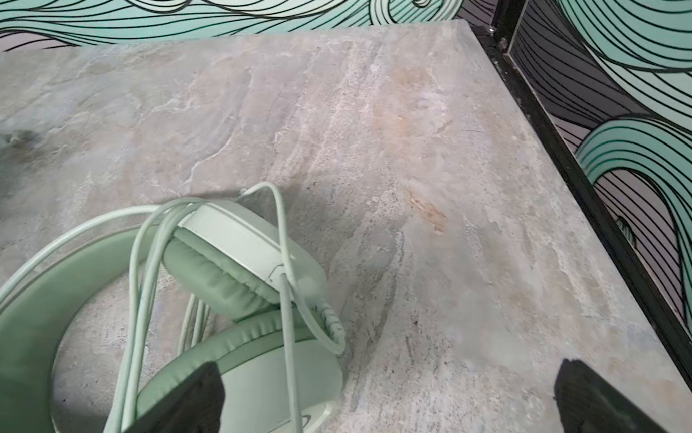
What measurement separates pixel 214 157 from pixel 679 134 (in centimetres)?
44.1

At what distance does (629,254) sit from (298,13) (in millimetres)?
484

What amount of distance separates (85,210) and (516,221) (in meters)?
0.387

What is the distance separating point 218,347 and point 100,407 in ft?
0.481

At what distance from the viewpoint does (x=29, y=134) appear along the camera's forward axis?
384mm

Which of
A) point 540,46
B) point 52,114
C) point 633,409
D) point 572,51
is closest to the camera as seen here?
point 633,409

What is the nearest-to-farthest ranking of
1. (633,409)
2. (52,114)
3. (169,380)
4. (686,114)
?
(633,409) → (169,380) → (686,114) → (52,114)

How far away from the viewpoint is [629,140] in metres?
0.317

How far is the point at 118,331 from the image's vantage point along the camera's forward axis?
0.907 ft

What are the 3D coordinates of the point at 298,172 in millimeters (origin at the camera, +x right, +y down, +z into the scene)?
(-44, -42, 342)

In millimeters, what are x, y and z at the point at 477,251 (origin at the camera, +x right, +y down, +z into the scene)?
(116, 29, 288)

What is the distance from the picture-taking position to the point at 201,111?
39.3 centimetres

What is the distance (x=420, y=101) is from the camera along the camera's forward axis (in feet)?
1.277

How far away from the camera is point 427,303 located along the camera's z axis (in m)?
0.269

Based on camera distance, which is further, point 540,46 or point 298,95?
point 540,46

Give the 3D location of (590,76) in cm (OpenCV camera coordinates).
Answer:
(28.6, -15.4, 35.2)

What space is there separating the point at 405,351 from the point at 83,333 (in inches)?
9.19

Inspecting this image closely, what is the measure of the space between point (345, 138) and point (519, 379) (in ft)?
0.843

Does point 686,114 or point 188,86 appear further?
point 188,86

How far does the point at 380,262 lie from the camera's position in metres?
0.289

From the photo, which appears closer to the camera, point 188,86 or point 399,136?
point 399,136

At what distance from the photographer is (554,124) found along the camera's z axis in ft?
1.393

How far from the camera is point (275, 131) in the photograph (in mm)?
373
